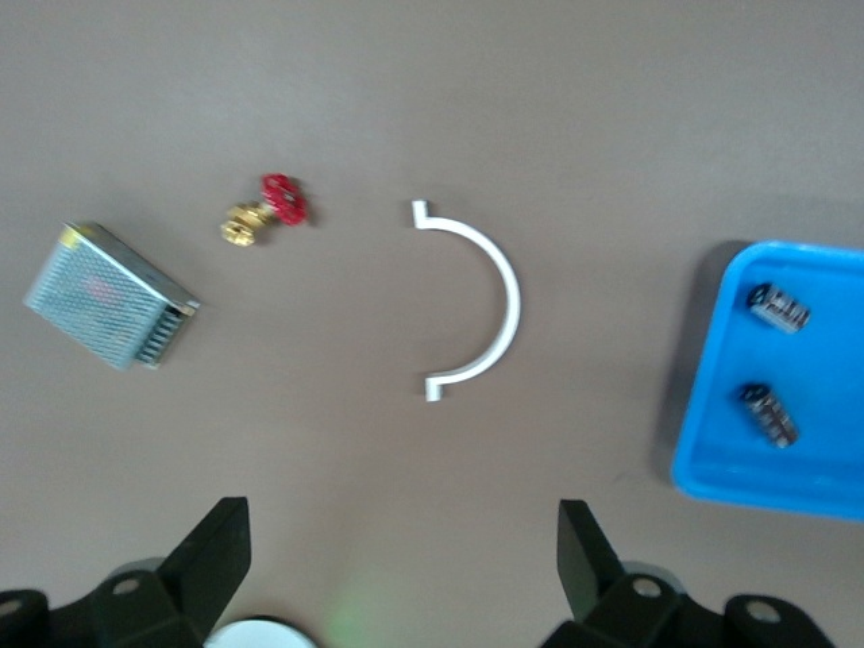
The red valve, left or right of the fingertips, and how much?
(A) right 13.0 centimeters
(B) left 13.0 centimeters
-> (B)
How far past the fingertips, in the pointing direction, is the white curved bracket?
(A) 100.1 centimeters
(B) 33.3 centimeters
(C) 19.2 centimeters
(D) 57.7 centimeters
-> (B)
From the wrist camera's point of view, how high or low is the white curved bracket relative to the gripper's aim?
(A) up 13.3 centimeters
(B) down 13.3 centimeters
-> (A)
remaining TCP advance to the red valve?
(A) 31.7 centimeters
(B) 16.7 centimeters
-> (A)
